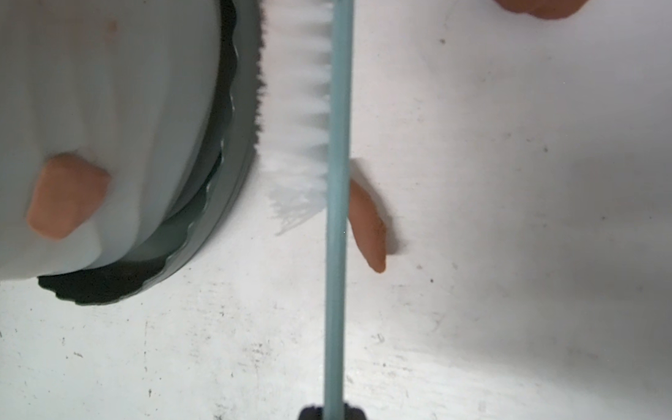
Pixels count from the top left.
the surface at (38, 79) depth:
12 cm.
the surface at (413, 282) observed depth:
16 cm.
sensor-to-surface at (553, 228) distance:
14 cm.
depth reading for the surface at (511, 281):
15 cm.
lens-to-surface at (470, 196) distance:
15 cm.
range the surface at (258, 351) to the surface at (100, 213):
9 cm.
the surface at (100, 213) depth estimate:
15 cm.
the surface at (258, 351) distance from viewpoint:
19 cm.
